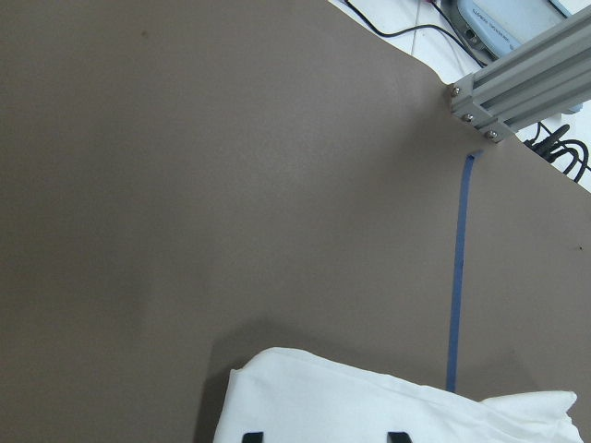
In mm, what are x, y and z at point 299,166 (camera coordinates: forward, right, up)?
(288, 3, 39)

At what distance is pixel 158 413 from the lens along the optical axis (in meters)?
0.209

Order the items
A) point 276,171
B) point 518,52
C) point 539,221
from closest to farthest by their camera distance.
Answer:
point 276,171 → point 518,52 → point 539,221

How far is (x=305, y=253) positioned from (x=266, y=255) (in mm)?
28

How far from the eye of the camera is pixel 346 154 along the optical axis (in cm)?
31.2

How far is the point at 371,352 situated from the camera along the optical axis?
28.5 cm

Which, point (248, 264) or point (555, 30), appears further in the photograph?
point (555, 30)

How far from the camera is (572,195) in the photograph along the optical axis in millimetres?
475

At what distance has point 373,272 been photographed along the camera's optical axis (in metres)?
0.300

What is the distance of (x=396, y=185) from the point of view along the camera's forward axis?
1.090 feet

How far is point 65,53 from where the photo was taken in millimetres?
225

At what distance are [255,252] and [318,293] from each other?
0.050 meters

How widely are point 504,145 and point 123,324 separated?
382 millimetres

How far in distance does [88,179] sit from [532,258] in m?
0.382

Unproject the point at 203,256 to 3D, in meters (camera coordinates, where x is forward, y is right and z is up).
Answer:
(0.239, -0.051, -0.018)

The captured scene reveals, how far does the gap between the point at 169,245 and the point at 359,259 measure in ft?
0.428

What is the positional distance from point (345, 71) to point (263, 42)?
7.1 cm

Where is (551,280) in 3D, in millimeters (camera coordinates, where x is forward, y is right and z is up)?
(413, 247, -54)

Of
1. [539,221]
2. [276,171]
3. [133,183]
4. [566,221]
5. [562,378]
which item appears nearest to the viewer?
[133,183]

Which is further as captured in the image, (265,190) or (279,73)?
(279,73)

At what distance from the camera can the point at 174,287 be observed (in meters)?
0.227

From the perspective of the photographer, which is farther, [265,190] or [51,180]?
[265,190]

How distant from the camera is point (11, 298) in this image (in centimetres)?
18.9
